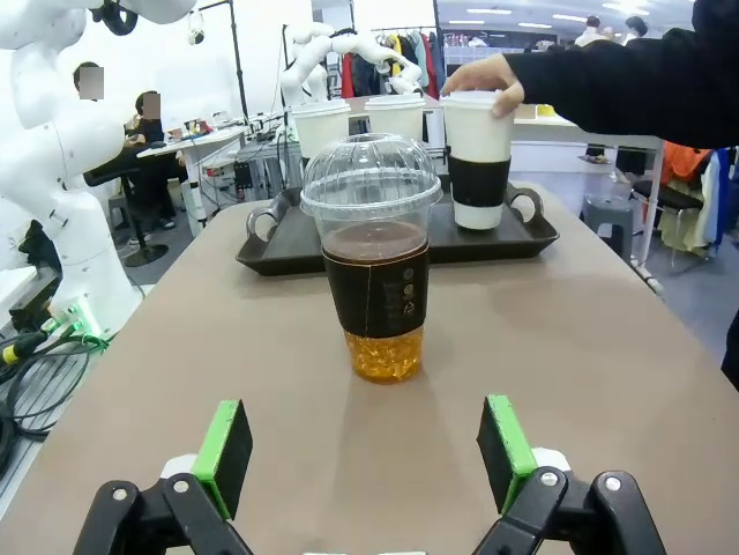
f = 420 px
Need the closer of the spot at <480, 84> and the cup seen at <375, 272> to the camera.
the cup seen at <375, 272>
